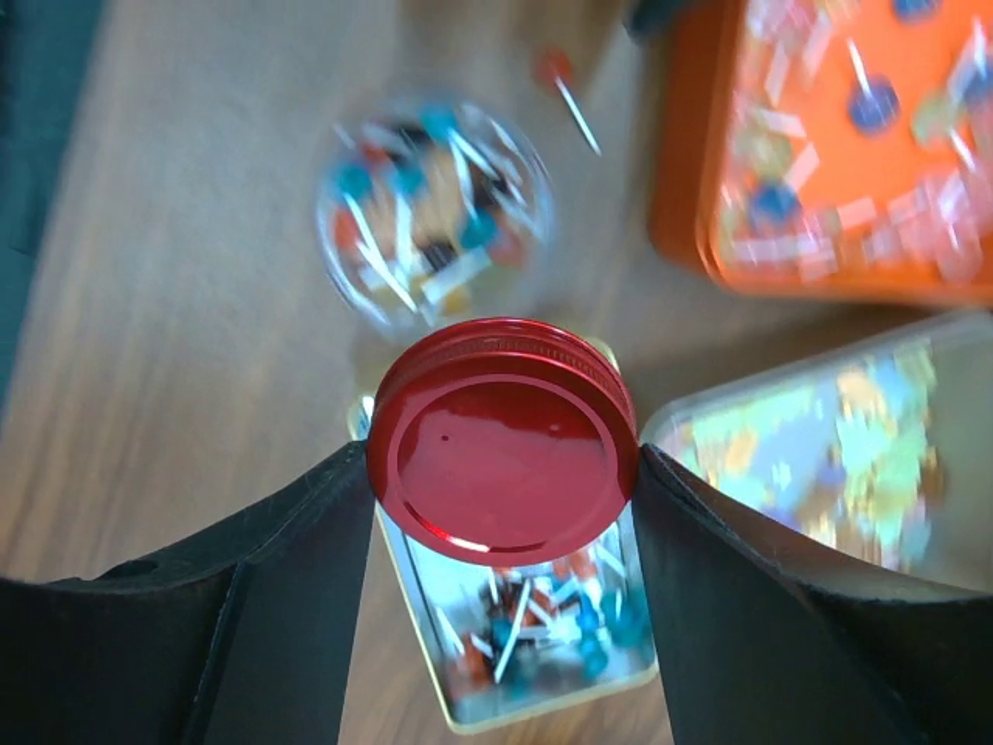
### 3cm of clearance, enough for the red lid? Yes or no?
No.

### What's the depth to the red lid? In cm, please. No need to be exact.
14cm.

